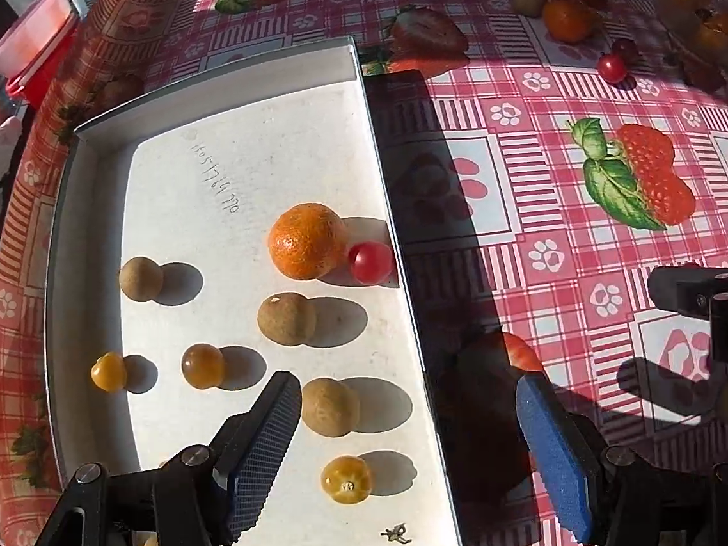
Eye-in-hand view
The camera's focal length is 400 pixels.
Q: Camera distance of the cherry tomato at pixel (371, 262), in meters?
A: ~0.181 m
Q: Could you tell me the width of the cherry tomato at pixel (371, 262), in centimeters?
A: ~2.1 cm
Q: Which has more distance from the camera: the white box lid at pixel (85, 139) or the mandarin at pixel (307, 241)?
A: the white box lid
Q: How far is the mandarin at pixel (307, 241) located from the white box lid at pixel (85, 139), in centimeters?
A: ~20.5 cm
